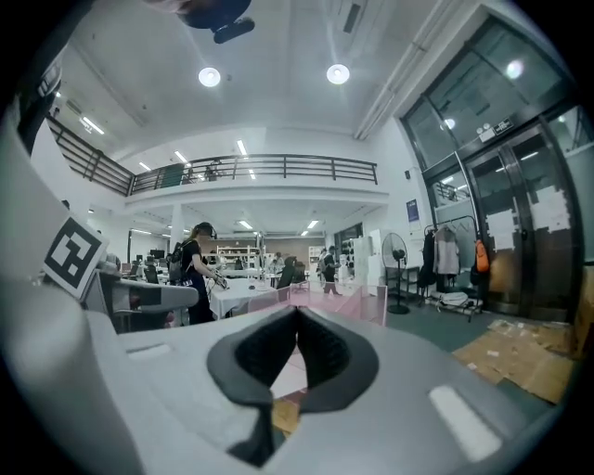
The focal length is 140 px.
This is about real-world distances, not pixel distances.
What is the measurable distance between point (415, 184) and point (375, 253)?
1916mm

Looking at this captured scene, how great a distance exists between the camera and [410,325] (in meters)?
1.544

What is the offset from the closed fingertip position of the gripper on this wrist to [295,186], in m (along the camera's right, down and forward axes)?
(-0.065, -1.219, 2.915)

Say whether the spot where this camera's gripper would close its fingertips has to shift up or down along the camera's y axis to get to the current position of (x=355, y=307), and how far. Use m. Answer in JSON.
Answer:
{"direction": "down", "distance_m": 0.154}

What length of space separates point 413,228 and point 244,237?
5184mm

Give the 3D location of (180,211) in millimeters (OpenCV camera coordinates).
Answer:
(-2904, -664, 2810)

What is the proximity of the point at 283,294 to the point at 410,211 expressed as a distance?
10.905 feet

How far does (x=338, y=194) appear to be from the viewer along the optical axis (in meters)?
3.156

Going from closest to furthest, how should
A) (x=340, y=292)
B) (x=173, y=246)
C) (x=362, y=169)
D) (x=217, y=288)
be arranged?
(x=340, y=292) → (x=217, y=288) → (x=173, y=246) → (x=362, y=169)

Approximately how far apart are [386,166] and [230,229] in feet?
19.054

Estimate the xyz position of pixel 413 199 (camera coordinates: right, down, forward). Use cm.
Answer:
(243.8, -81.2, 243.8)

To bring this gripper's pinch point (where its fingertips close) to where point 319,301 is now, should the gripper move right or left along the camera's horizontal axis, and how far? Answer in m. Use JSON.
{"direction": "right", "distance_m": 0.083}

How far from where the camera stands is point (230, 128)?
3382 mm

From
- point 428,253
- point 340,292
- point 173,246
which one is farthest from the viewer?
point 173,246

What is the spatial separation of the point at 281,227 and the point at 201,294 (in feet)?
14.111

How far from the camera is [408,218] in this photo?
2.605m

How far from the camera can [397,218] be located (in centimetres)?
295.9

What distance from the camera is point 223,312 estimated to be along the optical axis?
3.431 feet

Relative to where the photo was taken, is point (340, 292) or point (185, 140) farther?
point (185, 140)

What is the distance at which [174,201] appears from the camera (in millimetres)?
2812

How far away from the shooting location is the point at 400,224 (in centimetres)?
288.3

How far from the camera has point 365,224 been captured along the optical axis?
4.443 meters

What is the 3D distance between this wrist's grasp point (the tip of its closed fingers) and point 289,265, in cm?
193.2

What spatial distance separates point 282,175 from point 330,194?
50.63 inches

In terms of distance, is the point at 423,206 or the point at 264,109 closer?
the point at 423,206

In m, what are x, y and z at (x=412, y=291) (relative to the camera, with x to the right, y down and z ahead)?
(2.444, 1.157, 2.416)

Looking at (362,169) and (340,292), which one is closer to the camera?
(340,292)
